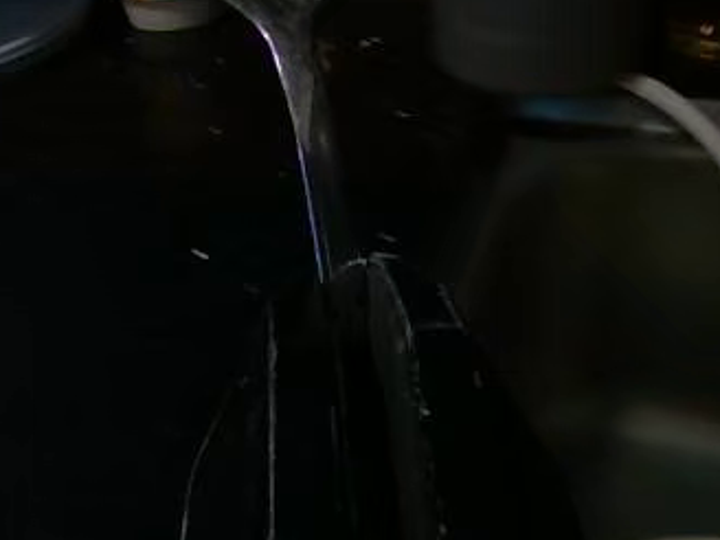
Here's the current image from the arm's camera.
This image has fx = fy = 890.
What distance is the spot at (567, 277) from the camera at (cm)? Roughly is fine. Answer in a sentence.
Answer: I'd estimate 47cm.
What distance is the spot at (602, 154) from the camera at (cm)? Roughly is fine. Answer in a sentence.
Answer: I'd estimate 45cm.
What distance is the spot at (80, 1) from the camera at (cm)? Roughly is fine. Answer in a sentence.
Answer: I'd estimate 58cm.
